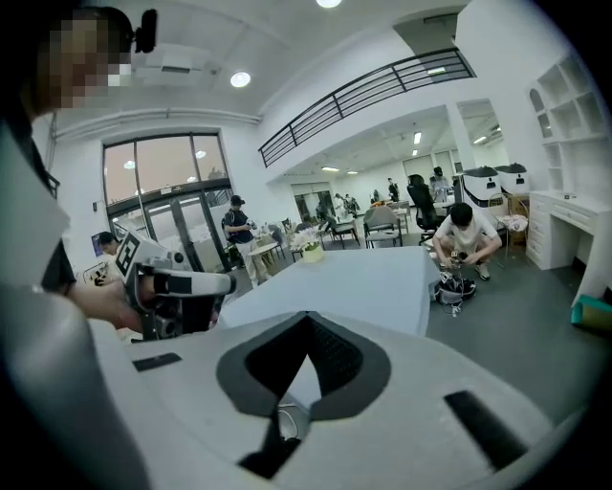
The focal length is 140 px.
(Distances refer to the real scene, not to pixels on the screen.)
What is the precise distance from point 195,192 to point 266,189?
221.8 cm

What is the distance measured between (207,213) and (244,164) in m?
1.953

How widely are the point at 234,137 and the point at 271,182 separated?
1.954 m

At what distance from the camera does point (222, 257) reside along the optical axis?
12.527 feet

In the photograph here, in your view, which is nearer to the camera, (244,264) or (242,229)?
(242,229)

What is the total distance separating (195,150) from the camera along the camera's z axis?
3.208 m

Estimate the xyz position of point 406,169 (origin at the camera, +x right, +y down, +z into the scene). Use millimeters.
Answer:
(4290, -3084, 5258)

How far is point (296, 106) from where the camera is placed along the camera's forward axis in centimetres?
315.4

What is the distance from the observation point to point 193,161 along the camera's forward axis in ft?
10.496

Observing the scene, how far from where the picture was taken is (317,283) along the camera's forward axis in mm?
582

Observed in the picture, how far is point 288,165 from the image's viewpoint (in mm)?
4010

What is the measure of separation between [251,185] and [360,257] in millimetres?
4562

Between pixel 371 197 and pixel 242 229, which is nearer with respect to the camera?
pixel 242 229

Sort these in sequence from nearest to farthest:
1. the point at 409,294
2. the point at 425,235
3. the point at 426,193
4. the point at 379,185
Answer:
the point at 409,294, the point at 426,193, the point at 425,235, the point at 379,185

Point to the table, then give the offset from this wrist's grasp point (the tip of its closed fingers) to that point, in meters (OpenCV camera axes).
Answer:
(353, 277), offset (0.182, 0.092, 0.440)

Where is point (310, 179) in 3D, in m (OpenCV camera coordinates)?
(0.057, -2.574, 5.847)

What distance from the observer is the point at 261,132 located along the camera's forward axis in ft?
13.820

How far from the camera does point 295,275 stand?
2.413 feet
